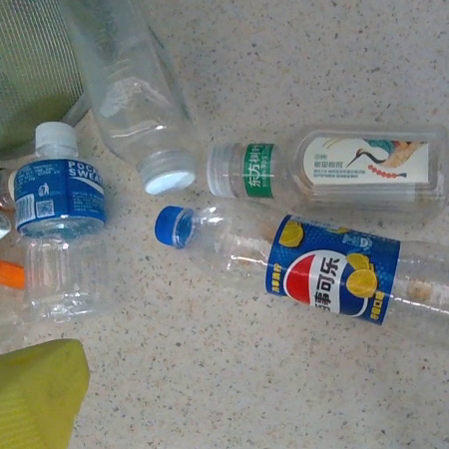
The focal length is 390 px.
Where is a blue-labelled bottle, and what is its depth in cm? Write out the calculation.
Position in the image: (429, 291)
Edges: (319, 307), (338, 226)
Span in the image = sqrt((338 - 319)**2 + (307 - 226)**2) = 83 px
Actual span ~ 5.3 cm
Distance = focal length * actual span / span in the image = 390 * 5.3 / 83 = 24.9 cm
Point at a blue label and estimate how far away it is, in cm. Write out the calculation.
Position in the image: (332, 268)
Edges: (270, 253), (392, 283)
Span in the image = sqrt((392 - 270)**2 + (283 - 253)**2) = 126 px
Actual span ~ 7.6 cm
Distance = focal length * actual span / span in the image = 390 * 7.6 / 126 = 23.5 cm
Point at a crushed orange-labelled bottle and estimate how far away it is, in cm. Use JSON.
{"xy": [6, 273], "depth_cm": 31.6}
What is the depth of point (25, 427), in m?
0.07
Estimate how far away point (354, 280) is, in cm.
23.3
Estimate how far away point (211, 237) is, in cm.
28.9
